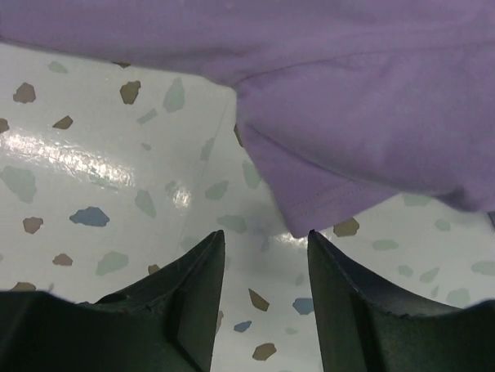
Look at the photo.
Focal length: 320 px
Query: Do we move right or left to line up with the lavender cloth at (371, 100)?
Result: right
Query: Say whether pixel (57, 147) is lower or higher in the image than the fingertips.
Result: higher
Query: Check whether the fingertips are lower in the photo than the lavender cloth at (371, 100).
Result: yes
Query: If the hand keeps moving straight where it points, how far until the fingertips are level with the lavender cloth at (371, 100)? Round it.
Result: 0.04 m
